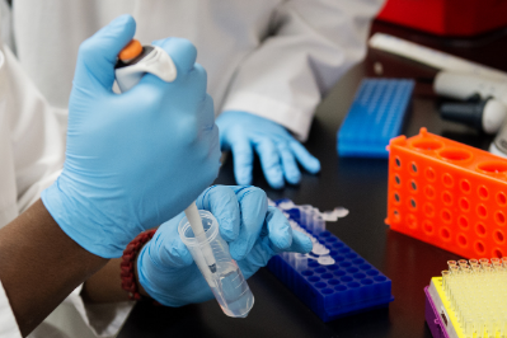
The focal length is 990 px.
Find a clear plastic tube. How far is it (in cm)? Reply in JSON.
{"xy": [225, 267], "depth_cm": 77.3}
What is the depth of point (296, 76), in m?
1.267
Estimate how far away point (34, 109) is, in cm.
109.6
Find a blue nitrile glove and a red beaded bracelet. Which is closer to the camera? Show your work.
Blue nitrile glove: pixel (131, 145), depth ≈ 72.0 cm
Red beaded bracelet: pixel (130, 263), depth ≈ 92.8 cm
Comparison: 72.0 < 92.8
Answer: blue nitrile glove
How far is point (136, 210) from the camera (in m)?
0.751
